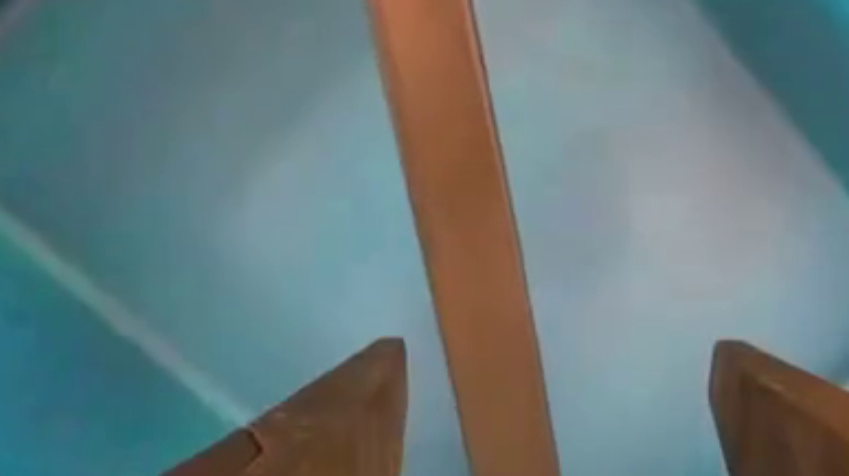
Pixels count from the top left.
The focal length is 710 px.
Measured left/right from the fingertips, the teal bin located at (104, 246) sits 11.5 cm to the left.
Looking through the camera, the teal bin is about 18.7 cm away.
